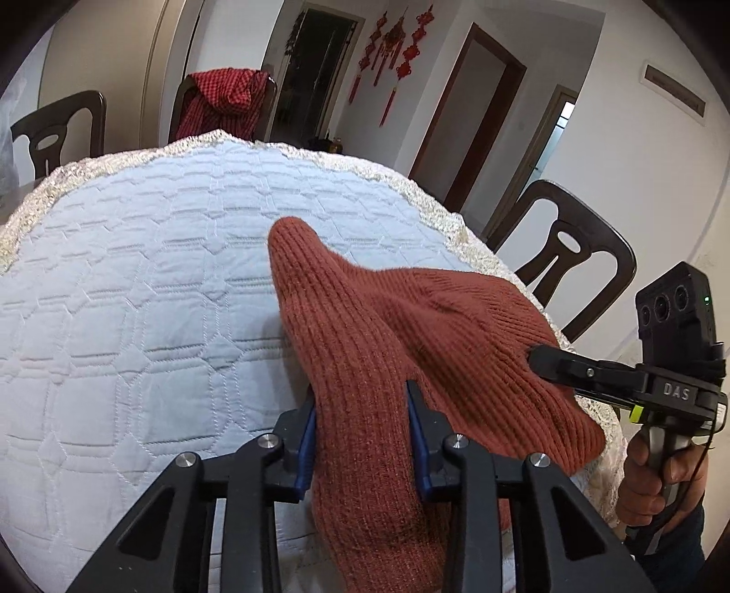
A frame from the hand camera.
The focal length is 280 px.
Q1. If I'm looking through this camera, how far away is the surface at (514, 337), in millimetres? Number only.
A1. 153

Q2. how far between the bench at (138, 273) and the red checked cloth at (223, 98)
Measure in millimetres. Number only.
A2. 835

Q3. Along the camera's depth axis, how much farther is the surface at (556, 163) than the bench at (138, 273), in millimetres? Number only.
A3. 836

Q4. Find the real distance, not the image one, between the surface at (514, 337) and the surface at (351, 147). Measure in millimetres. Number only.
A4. 3157

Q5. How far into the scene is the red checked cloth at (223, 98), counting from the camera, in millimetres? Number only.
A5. 621

